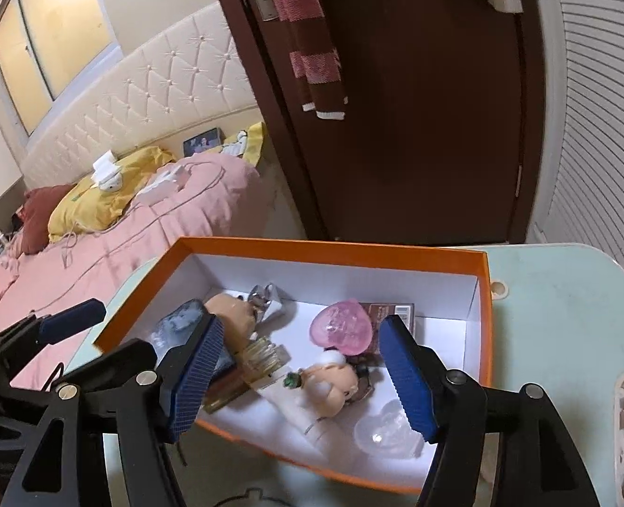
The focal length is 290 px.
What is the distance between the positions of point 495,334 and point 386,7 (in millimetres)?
688

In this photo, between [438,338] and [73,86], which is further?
[73,86]

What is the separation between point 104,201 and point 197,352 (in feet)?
2.794

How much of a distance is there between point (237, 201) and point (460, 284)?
1.845 ft

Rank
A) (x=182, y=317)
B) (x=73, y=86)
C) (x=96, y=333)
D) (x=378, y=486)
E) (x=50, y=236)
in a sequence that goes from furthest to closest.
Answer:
1. (x=50, y=236)
2. (x=73, y=86)
3. (x=96, y=333)
4. (x=182, y=317)
5. (x=378, y=486)

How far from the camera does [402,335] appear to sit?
0.102 m

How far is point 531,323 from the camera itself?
6.41 inches

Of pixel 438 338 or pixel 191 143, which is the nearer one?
pixel 438 338

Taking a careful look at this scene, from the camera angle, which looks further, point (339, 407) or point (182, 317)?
point (182, 317)

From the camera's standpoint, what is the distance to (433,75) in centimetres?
56.7

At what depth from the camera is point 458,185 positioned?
769mm

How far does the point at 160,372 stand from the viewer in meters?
0.072

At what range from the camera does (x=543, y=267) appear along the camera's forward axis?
0.623 ft

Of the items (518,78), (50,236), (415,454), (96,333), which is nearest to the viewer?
(415,454)

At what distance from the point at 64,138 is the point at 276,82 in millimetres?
1118

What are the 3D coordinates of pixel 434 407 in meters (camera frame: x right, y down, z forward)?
(0.034, 0.042, 0.066)

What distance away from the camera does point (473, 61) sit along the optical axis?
20.04 inches

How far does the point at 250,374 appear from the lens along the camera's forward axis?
7.27 inches

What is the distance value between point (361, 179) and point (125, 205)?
2.363 ft

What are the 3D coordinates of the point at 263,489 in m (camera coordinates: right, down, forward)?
(-0.027, 0.142, 0.130)

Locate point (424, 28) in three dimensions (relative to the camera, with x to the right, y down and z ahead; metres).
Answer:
(0.270, -0.517, 0.487)

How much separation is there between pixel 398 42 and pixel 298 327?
0.671m

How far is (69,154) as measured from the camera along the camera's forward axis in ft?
3.218
